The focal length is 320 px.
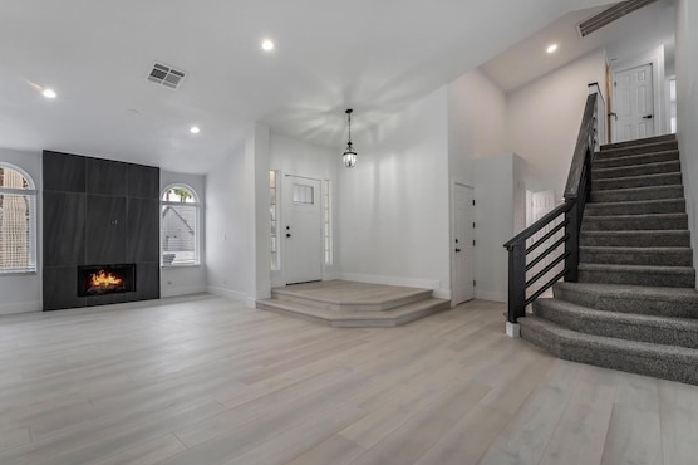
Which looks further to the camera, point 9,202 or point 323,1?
point 9,202

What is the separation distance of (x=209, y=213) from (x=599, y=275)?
7.14 meters

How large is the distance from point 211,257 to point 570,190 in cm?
672

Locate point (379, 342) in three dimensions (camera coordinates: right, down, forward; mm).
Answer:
(340, 1251, 3598)

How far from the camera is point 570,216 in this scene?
3971 millimetres

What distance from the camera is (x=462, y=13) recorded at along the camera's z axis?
3.81 metres

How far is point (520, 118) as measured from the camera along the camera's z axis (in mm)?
7491

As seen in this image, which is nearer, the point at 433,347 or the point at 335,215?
the point at 433,347

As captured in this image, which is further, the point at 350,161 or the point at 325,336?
the point at 350,161

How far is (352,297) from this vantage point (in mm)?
4989

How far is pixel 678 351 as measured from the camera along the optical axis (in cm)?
262

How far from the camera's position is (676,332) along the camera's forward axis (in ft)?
9.02

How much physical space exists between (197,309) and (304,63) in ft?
14.1

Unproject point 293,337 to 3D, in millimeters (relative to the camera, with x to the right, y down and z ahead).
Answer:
(-685, 1271, 3789)

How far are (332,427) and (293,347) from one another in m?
1.59

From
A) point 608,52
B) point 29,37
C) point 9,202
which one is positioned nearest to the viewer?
point 29,37

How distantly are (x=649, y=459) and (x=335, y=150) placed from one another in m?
6.56

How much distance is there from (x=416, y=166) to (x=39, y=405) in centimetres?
562

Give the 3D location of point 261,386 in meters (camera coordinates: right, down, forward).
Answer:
(-0.70, 1.23, 2.49)

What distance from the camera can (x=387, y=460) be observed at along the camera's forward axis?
1.63 m

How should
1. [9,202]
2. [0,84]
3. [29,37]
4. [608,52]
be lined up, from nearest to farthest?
[29,37] → [0,84] → [9,202] → [608,52]

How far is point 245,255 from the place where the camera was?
6001 millimetres

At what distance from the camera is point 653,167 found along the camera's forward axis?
182 inches
